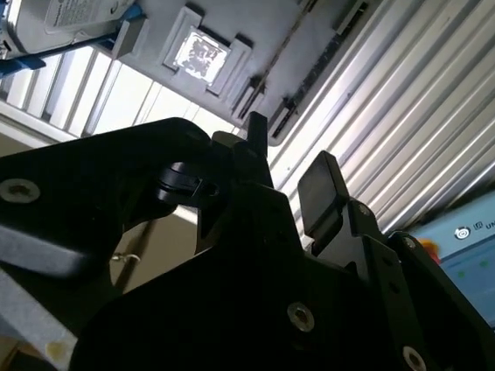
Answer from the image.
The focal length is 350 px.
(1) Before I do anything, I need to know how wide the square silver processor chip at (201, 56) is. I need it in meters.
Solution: ~0.037 meters
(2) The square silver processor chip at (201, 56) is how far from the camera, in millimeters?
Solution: ~294 millimeters
